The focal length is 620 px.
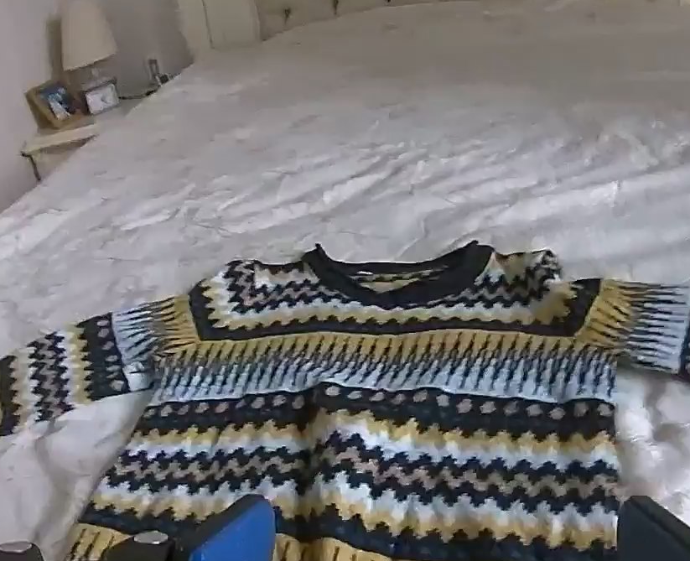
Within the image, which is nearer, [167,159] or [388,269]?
[388,269]

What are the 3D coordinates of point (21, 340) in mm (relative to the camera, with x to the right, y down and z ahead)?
(-380, 56, 656)

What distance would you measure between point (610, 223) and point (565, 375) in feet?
0.906

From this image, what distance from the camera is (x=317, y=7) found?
1857 mm

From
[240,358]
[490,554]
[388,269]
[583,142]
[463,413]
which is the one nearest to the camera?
[490,554]

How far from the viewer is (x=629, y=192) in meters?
0.706

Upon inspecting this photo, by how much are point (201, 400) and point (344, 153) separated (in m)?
0.557

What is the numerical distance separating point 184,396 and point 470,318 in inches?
10.10

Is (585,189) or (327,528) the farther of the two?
(585,189)

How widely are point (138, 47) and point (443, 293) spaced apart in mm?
1933

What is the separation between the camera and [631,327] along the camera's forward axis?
477 millimetres

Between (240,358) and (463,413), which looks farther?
(240,358)

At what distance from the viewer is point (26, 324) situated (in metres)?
0.684

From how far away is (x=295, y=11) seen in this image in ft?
6.155

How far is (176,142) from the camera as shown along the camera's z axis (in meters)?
1.205

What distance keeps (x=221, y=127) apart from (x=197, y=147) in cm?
10.8

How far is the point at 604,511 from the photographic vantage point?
332 millimetres

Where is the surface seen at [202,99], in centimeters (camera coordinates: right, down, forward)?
(-35.7, -44.6, 146.4)

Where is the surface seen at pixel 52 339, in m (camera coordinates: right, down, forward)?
(-0.319, 0.053, 0.622)

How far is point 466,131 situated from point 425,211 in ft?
1.017

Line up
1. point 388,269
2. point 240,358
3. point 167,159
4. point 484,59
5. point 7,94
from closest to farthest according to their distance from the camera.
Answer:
point 240,358
point 388,269
point 167,159
point 484,59
point 7,94

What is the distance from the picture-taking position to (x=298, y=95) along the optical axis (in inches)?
52.99

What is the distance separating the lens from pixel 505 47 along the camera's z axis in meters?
1.382
